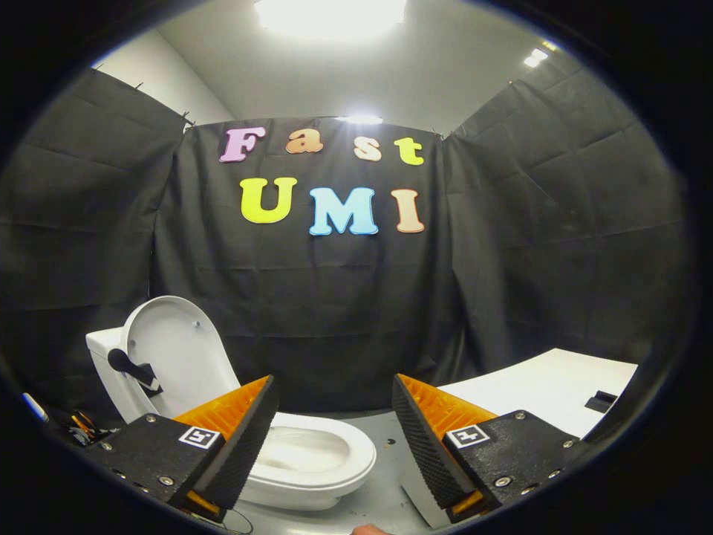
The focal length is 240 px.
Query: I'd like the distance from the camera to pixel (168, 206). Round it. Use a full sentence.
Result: Pixel (168, 206) appears at a camera distance of 106cm.
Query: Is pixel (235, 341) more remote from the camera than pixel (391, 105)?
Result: no
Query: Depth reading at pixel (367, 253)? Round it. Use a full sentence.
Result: The z-distance from the camera to pixel (367, 253) is 134cm.
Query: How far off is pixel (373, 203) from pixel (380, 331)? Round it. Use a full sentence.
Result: The segment joining pixel (380, 331) and pixel (373, 203) has a length of 84cm.
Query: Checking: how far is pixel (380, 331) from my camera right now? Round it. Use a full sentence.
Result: The photo places pixel (380, 331) at a depth of 127cm.
